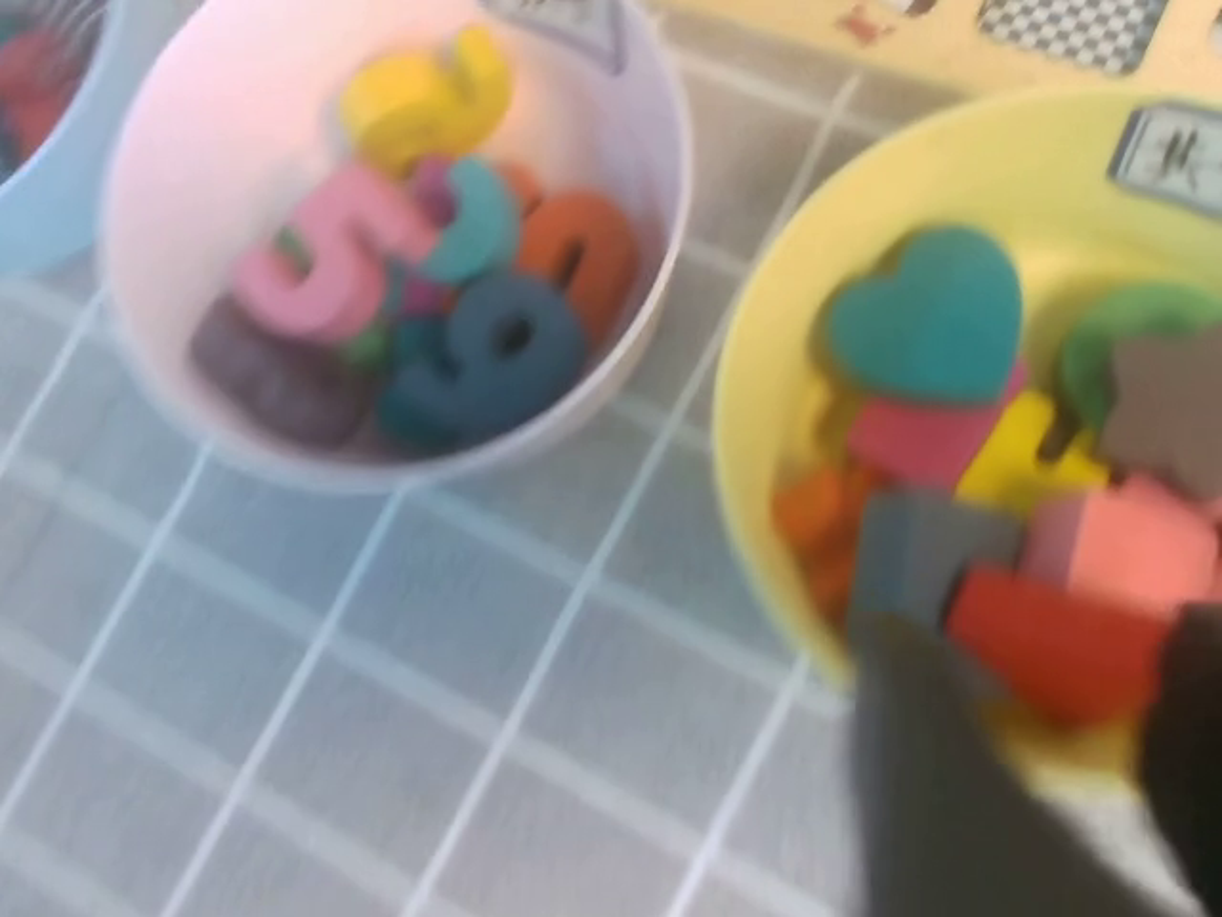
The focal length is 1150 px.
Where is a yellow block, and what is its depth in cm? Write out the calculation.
Location: (409, 106)
Endpoints: (348, 131), (510, 75)
Size in pixels = sqrt((510 - 348)^2 + (131 - 75)^2) = 171 px
True size ≈ 3.8 cm
Depth = focal length * true size / size in pixels = 1150 * 3.8 / 171 = 25.6 cm
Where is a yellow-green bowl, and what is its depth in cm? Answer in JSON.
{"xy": [1016, 167], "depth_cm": 21.5}
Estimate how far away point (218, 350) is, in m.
0.24
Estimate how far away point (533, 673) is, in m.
0.25
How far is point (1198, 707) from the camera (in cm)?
10.9
